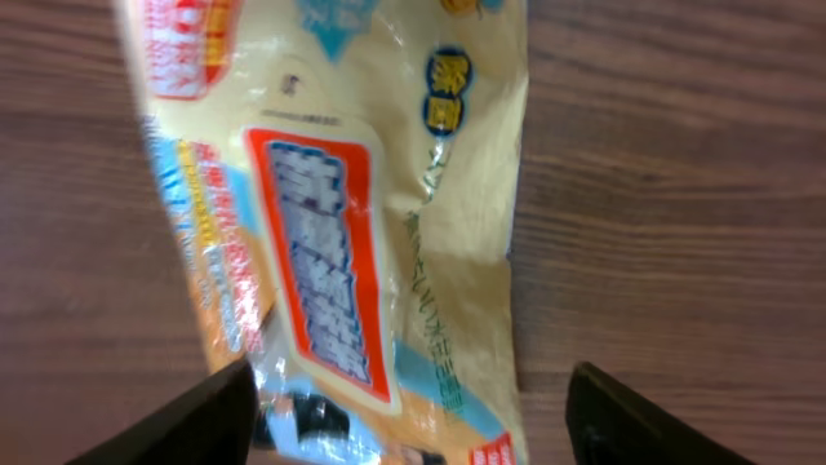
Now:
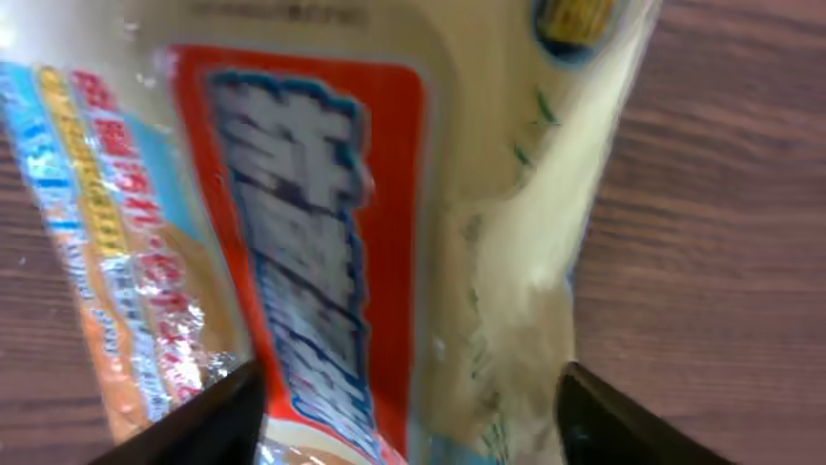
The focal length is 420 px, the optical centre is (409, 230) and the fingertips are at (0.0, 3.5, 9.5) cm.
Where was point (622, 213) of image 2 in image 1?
[539, 223]
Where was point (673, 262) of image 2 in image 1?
[580, 258]
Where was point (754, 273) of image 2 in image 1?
[643, 266]
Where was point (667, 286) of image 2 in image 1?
[579, 274]
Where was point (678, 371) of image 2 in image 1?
[597, 339]
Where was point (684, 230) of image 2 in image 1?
[586, 235]
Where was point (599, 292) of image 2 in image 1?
[528, 277]
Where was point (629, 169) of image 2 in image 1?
[540, 193]
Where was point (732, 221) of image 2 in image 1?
[620, 229]
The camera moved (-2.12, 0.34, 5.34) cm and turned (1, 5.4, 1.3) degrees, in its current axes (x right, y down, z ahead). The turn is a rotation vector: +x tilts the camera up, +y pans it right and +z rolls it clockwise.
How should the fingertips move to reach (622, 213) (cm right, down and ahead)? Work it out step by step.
In image 1: (539, 223)
Lens distortion: small
With the camera's turn undone = (539, 223) rotated by (-1, -5.4, -1.3) degrees = (497, 228)
Disparity in x = 497 - 622 = -125 px
Pixels from centre = 497 - 409 = 88 px
Depth = (focal length · move right - pixels from centre · move ahead) / disparity = (420 · (-2.12) - 88 · 5.34) / (-125) = (-890.4 - 469.92) / (-125) = -1360.32 / (-125) = 10.9 cm
Right of the camera = (x - centre x) · depth / focal length = (622 - 409) · 10.9 / 420 = 5.5 cm
Down from the camera = (y - centre y) · depth / focal length = (213 - 230) · 10.9 / 420 = -0.4 cm
From the fingertips = (right, down, depth) - fingertips = (5.5, -0.4, 10.9) - (0.0, 3.5, 9.5) = (5.5, -3.9, 1.4) cm
Between the fingers? no
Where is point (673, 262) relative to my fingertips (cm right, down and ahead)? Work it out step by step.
In image 1: (580, 258)
Lens distortion: small
With the camera's turn undone = (580, 258) rotated by (-1, -5.4, -1.3) degrees = (536, 261)
Disparity in x = 536 - 673 = -137 px
Pixels from centre = 536 - 409 = 127 px
Depth = (focal length · move right - pixels from centre · move ahead) / disparity = (420 · (-2.12) - 127 · 5.34) / (-137) = (-890.4 - 678.18) / (-137) = -1568.58 / (-137) = 11.4 cm
Right of the camera = (x - centre x) · depth / focal length = (673 - 409) · 11.4 / 420 = 7.2 cm
Down from the camera = (y - centre y) · depth / focal length = (262 - 230) · 11.4 / 420 = 0.9 cm
From the fingertips = (right, down, depth) - fingertips = (7.2, 0.9, 11.4) - (0.0, 3.5, 9.5) = (7.2, -2.6, 1.9) cm
Between the fingers? no
